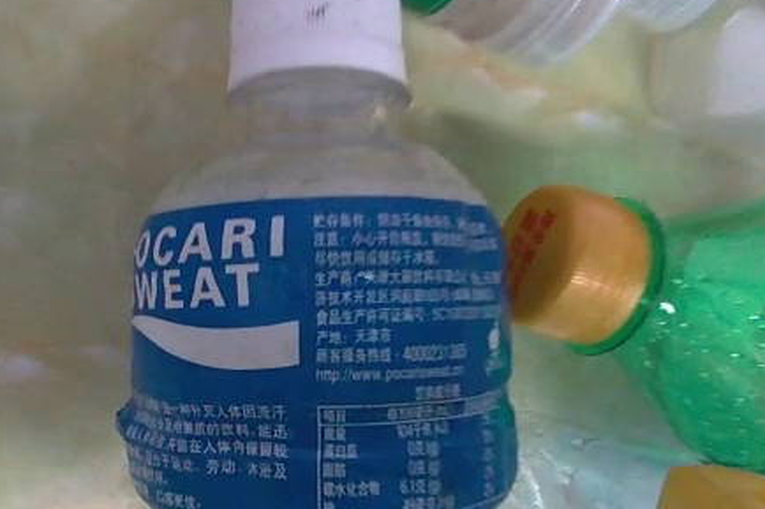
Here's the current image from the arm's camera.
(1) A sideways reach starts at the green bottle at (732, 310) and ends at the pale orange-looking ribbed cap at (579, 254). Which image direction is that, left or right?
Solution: Left
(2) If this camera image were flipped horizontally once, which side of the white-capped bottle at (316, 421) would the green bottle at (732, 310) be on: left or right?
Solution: Left
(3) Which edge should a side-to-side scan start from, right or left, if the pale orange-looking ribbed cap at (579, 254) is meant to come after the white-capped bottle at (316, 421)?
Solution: Left
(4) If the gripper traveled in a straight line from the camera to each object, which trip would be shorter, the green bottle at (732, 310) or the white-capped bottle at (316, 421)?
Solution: The white-capped bottle
